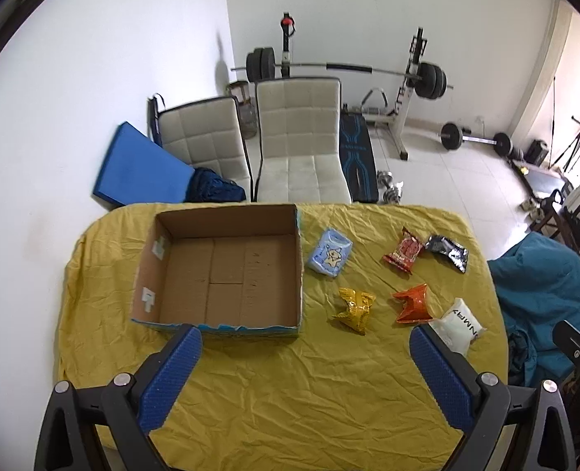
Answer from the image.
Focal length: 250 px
> depth from camera for the barbell rack near (x=415, y=78)
Use cm. Answer in JSON.
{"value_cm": 149}
> Between the blue mat near (x=139, y=174) and the empty cardboard box near (x=221, y=276), which is nearer the lens? Answer in JSON.
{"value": "empty cardboard box"}
> Please tell me the depth of pixel (x=358, y=238) as seen from the camera. Use cm. Answer in JSON.
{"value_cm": 60}
> Estimate the depth separation of pixel (x=195, y=167) relative to pixel (x=426, y=221). Use cm. Answer in JSON.
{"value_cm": 50}
> Tell me how far into the scene pixel (x=494, y=310) sits, measured from the camera. Use cm. Answer in JSON.
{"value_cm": 45}
> What distance separates the yellow-covered table near (x=303, y=400) from the camera in cm? Answer in JSON.
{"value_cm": 40}
> What distance separates pixel (x=368, y=164) from the camera in cm? Answer in JSON.
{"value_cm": 163}
> the camera and pixel (x=316, y=107) less than 50 cm apart? Answer in JSON.
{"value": false}
